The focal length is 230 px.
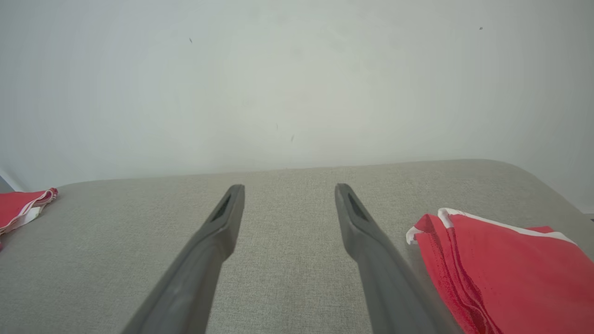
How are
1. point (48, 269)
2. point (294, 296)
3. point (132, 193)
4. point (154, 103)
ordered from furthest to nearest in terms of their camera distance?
1. point (154, 103)
2. point (132, 193)
3. point (48, 269)
4. point (294, 296)

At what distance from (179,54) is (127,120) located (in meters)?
0.246

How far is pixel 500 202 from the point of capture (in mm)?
305

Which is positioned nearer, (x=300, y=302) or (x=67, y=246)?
(x=300, y=302)

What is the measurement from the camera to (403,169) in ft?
1.305

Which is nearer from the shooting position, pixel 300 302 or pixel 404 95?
pixel 300 302

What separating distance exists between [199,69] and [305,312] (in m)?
0.500

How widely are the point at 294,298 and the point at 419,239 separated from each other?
0.443 ft

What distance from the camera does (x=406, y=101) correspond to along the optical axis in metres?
0.480

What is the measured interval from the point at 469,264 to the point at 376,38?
0.405 metres

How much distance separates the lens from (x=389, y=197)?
1.082ft

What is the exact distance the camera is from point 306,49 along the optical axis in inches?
17.73

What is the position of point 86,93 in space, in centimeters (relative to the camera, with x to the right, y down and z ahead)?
(-53.2, -18.2, 55.7)

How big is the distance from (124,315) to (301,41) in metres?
0.491

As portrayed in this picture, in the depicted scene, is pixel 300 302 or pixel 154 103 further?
pixel 154 103

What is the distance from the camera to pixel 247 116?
1.768 ft

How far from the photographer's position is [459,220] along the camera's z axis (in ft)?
0.680

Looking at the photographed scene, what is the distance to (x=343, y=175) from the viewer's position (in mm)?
398

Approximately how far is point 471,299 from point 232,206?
0.194 m

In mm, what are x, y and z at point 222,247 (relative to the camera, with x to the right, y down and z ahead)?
(-26, 30, 82)

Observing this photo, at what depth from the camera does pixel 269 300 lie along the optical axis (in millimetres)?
222

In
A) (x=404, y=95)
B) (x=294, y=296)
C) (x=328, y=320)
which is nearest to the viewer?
(x=328, y=320)

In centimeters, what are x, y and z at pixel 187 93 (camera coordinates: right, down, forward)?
(-25.2, -16.7, 52.6)
